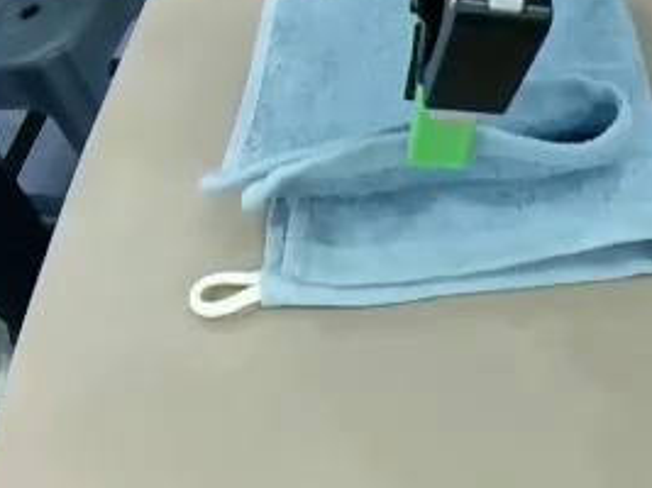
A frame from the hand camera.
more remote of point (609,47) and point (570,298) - point (609,47)
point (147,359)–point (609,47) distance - 10 inches
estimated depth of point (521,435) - 12 inches
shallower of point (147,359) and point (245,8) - point (147,359)
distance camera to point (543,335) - 13 inches
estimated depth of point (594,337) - 13 inches
